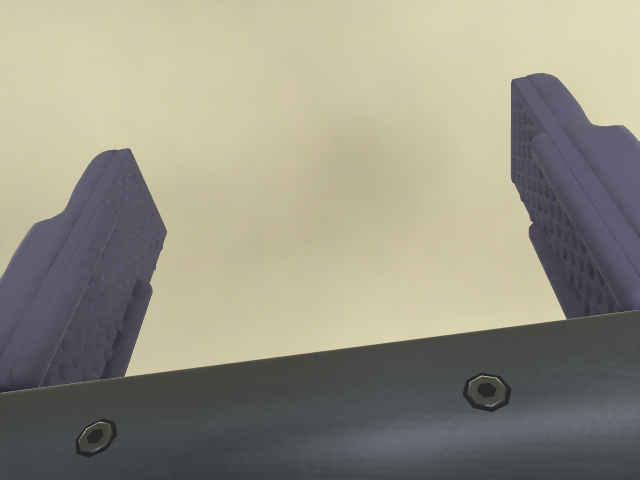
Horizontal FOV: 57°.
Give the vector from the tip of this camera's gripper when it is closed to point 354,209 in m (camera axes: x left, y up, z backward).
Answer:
(-0.020, -0.002, -0.201)

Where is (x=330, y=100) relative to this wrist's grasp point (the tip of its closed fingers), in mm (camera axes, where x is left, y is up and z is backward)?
(-5, 54, -158)

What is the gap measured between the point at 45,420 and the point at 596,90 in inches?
12.29

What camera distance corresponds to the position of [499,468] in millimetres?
54

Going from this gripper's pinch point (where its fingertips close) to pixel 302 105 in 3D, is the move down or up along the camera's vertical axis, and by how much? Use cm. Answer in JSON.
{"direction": "up", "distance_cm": 5.1}

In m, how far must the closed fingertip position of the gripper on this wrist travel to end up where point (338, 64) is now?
0.16

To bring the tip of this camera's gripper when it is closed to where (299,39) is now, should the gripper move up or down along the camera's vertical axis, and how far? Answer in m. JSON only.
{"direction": "up", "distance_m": 0.079}

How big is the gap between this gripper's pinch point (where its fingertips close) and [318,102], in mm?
167

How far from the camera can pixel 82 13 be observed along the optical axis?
283 millimetres

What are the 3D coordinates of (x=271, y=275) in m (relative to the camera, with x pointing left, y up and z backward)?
(0.032, -0.023, -0.386)

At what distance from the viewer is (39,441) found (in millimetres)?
67

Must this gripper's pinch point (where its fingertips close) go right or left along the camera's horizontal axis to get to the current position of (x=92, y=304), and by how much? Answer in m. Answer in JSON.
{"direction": "left", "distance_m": 0.047}

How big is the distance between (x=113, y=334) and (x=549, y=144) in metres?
0.10

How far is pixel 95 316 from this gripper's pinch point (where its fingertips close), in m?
0.07

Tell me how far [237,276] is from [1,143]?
0.16 metres

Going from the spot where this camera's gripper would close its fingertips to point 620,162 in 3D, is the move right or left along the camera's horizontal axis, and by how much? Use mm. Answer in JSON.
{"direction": "right", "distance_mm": 52}

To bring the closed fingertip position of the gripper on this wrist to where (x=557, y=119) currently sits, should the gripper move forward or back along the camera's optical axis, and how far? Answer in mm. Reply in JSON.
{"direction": "back", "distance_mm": 33}

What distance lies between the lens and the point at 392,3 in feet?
0.92

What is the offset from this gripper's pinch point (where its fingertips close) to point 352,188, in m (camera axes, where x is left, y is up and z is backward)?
(-0.018, 0.010, -0.192)

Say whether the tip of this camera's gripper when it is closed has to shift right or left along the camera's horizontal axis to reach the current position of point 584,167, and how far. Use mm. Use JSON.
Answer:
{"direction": "right", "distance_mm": 46}
